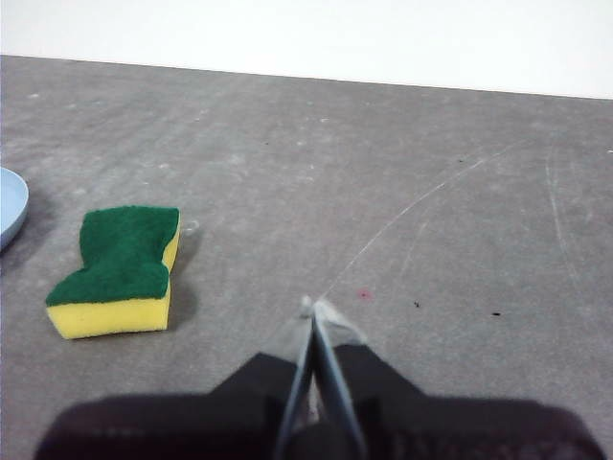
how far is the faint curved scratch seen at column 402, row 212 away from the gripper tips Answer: Estimated at 28 cm.
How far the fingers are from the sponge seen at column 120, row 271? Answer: Distance is 18 cm.
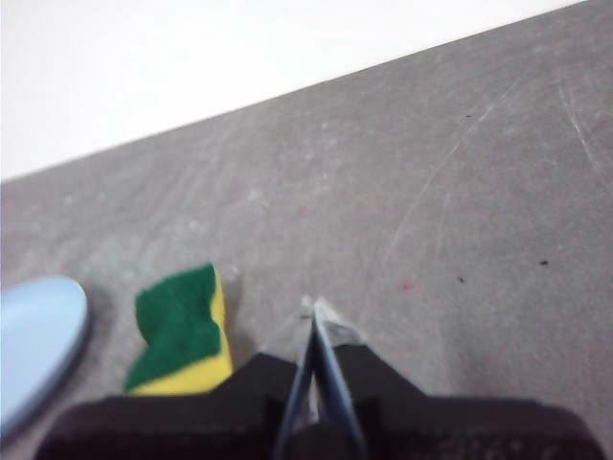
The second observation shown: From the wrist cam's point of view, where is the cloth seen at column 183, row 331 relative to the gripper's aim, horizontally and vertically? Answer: Go 9 cm to the left and 10 cm down.
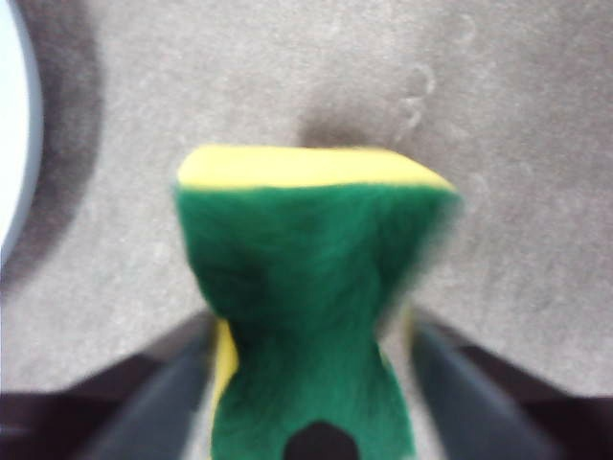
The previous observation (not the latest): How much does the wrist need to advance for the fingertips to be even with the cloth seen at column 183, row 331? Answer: Estimated 13 cm.
